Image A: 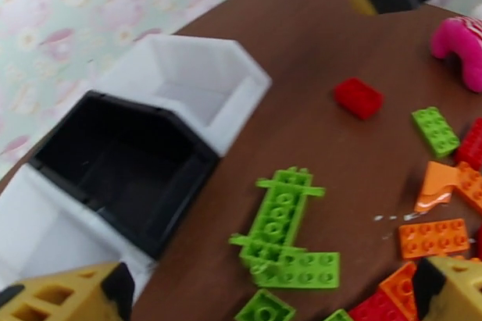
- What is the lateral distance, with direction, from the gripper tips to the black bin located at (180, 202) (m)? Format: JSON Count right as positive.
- {"right_m": -0.075}
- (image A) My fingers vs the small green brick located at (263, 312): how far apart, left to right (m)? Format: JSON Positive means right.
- {"right_m": -0.002}
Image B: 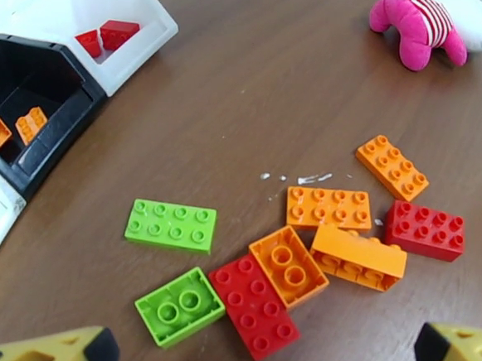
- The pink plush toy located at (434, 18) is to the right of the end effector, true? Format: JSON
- {"result": true}
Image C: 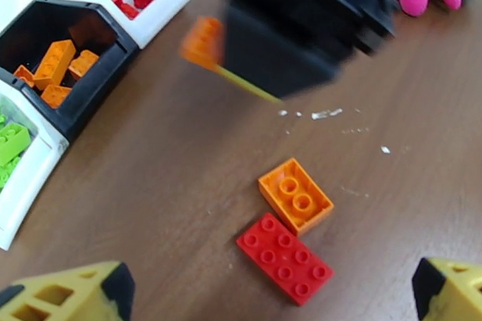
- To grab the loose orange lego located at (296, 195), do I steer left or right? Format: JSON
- {"result": "right"}
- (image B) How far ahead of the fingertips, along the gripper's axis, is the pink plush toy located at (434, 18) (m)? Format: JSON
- {"result_m": 0.334}
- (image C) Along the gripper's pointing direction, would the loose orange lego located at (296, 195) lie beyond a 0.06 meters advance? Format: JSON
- {"result": true}
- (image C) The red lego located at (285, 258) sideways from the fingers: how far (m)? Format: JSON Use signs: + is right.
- {"right_m": 0.013}
